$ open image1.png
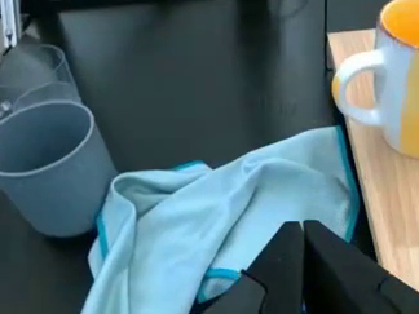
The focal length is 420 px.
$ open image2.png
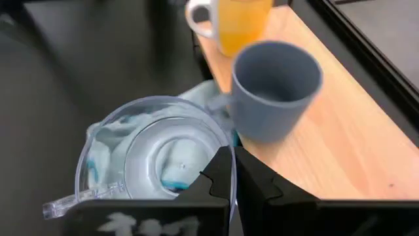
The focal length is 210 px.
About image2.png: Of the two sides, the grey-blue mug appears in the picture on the right.
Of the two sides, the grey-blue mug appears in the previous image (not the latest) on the left.
